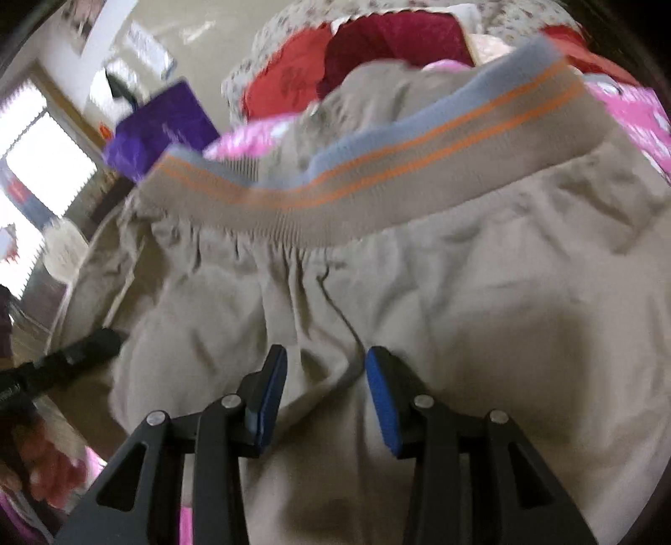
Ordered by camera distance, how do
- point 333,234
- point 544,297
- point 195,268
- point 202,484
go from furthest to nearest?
point 195,268 > point 333,234 > point 544,297 > point 202,484

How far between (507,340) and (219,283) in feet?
0.56

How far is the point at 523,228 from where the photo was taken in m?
0.09

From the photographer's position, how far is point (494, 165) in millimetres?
90

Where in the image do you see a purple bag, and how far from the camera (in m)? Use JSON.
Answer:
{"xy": [164, 130], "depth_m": 0.465}

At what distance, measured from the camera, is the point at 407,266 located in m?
0.12

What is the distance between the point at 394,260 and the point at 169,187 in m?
0.17

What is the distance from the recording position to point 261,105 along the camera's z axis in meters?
0.62

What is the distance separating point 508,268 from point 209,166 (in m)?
0.21

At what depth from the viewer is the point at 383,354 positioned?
9.7cm

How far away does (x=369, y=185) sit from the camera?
126mm

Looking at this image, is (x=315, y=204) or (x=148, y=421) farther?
(x=315, y=204)

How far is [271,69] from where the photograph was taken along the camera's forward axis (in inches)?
21.52

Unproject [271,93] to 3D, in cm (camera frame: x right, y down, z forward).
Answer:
(-15.6, -56.5, 58.8)

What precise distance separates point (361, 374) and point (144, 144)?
27.36 inches

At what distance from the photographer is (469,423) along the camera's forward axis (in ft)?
0.20

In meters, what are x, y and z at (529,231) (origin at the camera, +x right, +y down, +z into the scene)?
(0.088, -0.024, 0.083)

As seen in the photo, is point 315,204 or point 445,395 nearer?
point 445,395
